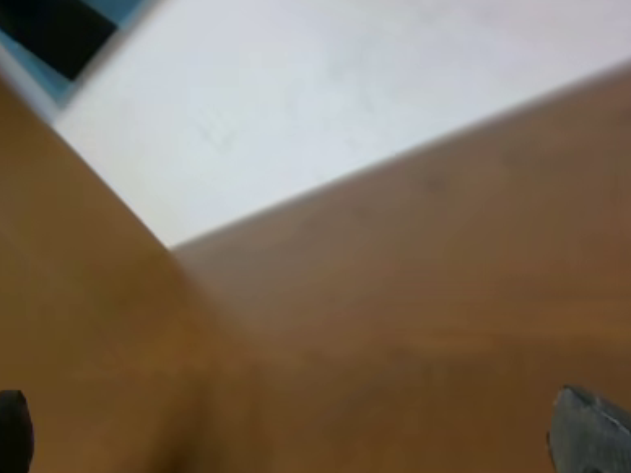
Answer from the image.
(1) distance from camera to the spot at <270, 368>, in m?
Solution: 0.527 metres
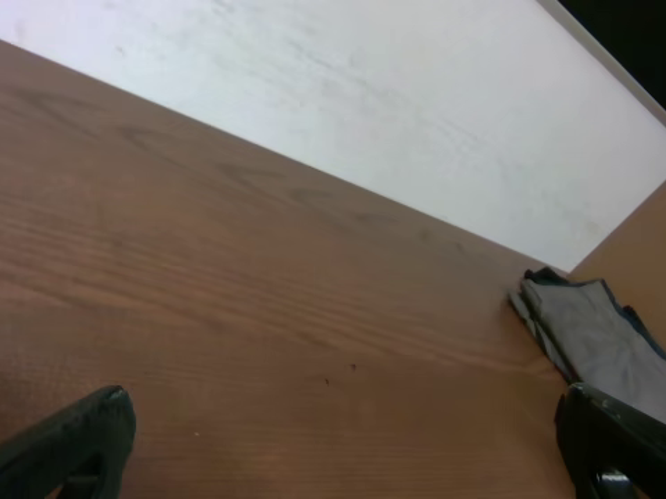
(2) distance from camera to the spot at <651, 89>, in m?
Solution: 0.739 metres
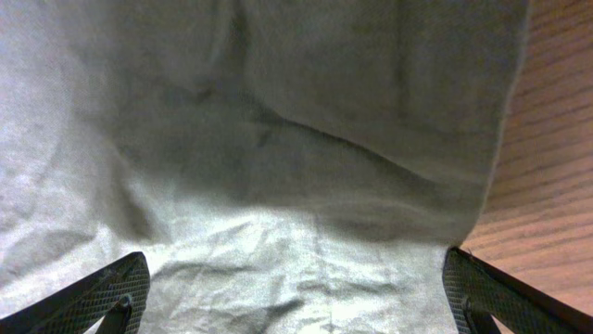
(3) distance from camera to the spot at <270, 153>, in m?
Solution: 0.100 metres
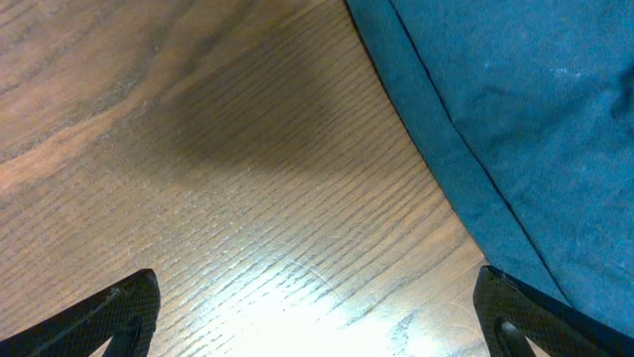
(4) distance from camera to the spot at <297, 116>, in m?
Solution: 0.181 metres
